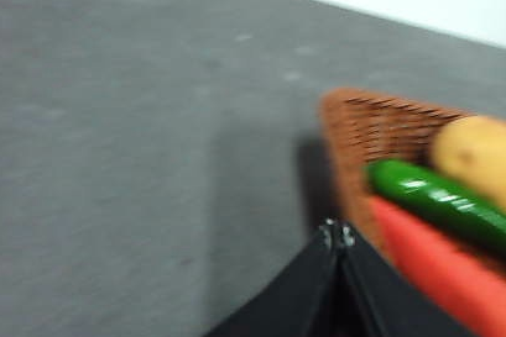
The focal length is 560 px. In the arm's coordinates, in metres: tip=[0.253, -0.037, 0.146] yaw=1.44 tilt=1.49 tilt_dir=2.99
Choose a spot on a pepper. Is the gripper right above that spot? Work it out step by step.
Pepper: pixel (478, 226)
Where the gripper would land: below the picture
Error right in the picture ≈ 0.123 m
Error up in the picture ≈ 0.187 m
Picture right, in the arm's axes = (cos(yaw), sin(yaw)) = (cos(1.44), sin(1.44)) = (0.130, 0.991)
Picture up, in the arm's axes = (-sin(yaw), cos(yaw)) = (-0.991, 0.130)
Move = error right · picture right + error up · picture up = 0.123 · (0.130, 0.991) + 0.187 · (-0.991, 0.130) = (-0.169, 0.146) m
Target = tip + move = (0.253, -0.037) + (-0.169, 0.146) = (0.084, 0.109) m
Length of the move = √((-0.169)² + 0.146²) = 0.223 m
Lined up (within 0.02 m)? 0.223 ≥ 0.02, so no
